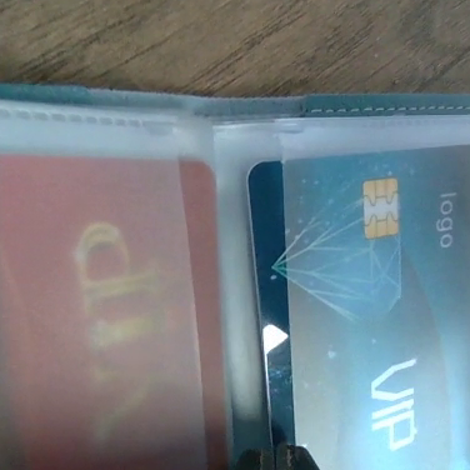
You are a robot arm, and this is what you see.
Claim one says the blue card at (365, 238) is the smaller object; claim two says the gold chip at (380, 193) is the smaller object. Which is wrong, claim one or claim two?
claim one
Suppose the image is mirrored so that its top and bottom trade places. Is the gold chip at (380, 193) then on the left or right side?
right
A tally swapped the sizes of the two items. Which item, the gold chip at (380, 193) or the blue card at (365, 238), did it record as the large one?
the gold chip
